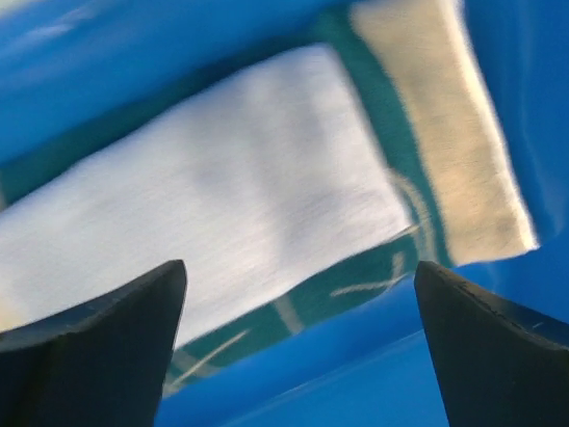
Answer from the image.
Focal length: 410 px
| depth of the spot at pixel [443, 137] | 25.4 centimeters. |
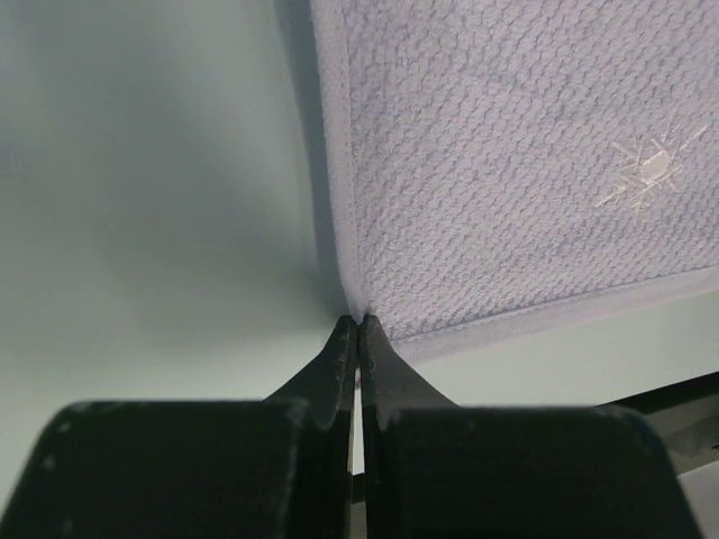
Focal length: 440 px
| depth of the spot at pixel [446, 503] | 3.0 centimeters. |
